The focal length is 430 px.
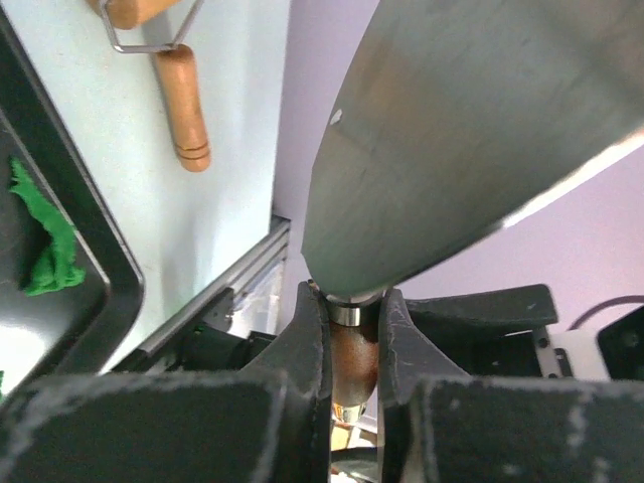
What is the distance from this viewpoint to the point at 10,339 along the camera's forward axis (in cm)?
30.5

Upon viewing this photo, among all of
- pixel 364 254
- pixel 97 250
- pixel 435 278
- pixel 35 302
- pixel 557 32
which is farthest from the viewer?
pixel 435 278

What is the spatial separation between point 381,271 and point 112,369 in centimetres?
40.0

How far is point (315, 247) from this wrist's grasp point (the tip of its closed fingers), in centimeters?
3.7

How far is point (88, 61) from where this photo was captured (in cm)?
30.1

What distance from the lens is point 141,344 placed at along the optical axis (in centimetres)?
45.5

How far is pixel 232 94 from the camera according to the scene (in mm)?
486

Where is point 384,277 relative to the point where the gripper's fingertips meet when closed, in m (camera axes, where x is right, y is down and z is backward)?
(0.001, -0.010, 0.057)

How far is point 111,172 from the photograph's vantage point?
34.9 centimetres

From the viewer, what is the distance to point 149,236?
16.42 inches

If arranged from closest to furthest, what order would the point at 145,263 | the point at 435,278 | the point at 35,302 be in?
1. the point at 35,302
2. the point at 145,263
3. the point at 435,278

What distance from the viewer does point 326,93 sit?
665 mm

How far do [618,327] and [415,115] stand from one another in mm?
198

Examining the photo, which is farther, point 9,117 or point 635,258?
point 635,258

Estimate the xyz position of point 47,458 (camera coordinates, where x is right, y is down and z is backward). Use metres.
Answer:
(-0.019, 0.015, -0.032)

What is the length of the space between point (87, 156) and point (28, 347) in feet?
0.46

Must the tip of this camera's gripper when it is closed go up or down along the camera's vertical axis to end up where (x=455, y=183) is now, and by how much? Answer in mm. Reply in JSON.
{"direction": "up", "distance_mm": 29}

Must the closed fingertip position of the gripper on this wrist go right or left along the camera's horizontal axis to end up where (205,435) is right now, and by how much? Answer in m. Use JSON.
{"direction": "left", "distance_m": 0.021}

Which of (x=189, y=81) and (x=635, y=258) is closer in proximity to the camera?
(x=189, y=81)

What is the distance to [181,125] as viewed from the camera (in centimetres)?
38.6

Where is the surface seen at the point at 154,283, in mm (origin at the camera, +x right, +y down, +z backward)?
(-164, 41, -445)

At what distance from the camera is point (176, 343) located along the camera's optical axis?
498mm

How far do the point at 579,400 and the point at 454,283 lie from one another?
73.9 cm

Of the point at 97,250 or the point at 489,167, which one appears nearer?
the point at 489,167

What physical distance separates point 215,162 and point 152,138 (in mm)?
112

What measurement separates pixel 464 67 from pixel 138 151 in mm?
343

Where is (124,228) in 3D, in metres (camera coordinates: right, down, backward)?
(-0.165, -0.011, -0.381)
